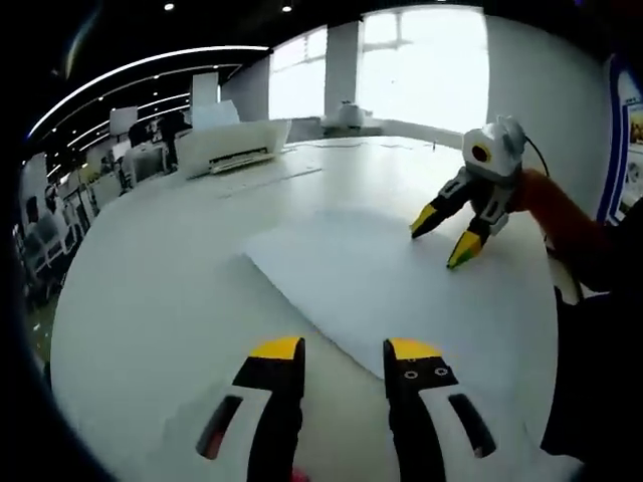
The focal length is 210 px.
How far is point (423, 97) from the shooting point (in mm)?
1957

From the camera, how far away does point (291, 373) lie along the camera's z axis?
7.3 cm

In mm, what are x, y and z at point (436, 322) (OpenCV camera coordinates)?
(83, 70, 159)

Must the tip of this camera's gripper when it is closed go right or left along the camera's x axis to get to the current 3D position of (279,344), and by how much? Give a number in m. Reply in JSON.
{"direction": "left", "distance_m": 0.027}

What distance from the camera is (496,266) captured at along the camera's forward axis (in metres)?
0.220

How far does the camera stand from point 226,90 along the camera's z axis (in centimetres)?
464.1

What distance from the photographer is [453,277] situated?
206 mm

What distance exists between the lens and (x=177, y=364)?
10.9 centimetres

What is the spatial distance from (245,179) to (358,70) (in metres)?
2.866

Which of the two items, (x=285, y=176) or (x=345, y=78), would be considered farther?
(x=345, y=78)

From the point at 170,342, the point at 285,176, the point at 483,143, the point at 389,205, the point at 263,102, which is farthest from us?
the point at 263,102

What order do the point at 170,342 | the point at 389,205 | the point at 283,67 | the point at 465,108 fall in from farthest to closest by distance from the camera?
the point at 283,67 > the point at 465,108 > the point at 389,205 > the point at 170,342

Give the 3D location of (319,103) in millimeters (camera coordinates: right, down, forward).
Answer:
(-322, -2298, 2995)

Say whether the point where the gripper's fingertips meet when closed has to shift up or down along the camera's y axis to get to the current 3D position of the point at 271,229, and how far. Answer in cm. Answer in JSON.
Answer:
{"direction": "up", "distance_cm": 6.7}

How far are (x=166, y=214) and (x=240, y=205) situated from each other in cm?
18.6

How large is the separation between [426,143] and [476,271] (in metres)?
1.741

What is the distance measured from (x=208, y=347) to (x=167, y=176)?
0.898m

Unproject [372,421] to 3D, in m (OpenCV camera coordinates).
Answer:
(0.020, 0.111, 0.094)

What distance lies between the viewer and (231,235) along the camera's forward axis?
26.8 cm

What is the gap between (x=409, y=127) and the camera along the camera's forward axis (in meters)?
2.256

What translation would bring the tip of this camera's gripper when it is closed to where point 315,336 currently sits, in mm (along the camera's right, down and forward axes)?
(-15, 22, 26)

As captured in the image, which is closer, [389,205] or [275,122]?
[389,205]

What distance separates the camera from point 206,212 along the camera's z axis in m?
0.332

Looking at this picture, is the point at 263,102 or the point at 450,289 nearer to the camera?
the point at 450,289

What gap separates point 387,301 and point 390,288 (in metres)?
0.017

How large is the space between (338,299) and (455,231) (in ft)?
0.729

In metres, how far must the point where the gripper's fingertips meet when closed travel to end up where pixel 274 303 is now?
0.075
